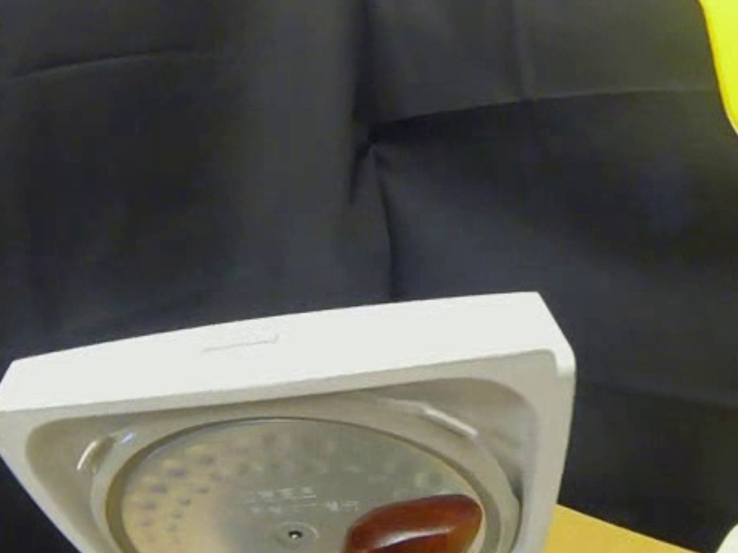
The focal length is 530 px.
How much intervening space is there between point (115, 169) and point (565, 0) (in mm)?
647

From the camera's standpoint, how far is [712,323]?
1.553 ft

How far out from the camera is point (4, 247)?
63.5cm

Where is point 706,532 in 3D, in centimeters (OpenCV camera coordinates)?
(43.5, 35.4, 49.1)

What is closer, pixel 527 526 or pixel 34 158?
pixel 527 526

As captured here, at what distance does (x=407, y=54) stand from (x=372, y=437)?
2.291ft

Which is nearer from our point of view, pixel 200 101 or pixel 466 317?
pixel 466 317

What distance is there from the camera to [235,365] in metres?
0.174

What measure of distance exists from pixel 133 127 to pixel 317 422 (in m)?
0.681

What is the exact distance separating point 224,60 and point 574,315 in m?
0.615

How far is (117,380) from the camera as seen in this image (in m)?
0.171

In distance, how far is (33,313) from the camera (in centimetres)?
66.9

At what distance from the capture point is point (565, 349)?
16.5cm

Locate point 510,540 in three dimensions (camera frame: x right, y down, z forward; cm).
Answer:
(6.8, 14.0, 21.3)

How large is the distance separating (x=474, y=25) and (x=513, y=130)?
0.588 ft

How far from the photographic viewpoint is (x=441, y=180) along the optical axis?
713 mm

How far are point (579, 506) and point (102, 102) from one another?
931 mm

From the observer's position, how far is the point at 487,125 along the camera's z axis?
0.641m

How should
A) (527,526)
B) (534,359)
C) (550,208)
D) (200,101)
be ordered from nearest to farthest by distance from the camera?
(534,359) < (527,526) < (550,208) < (200,101)

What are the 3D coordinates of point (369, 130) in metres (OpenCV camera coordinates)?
(0.000, -0.264, 0.807)

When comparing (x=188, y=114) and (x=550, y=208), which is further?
(x=188, y=114)

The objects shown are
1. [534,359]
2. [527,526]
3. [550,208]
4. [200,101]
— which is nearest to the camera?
[534,359]

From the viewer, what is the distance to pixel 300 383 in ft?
0.545
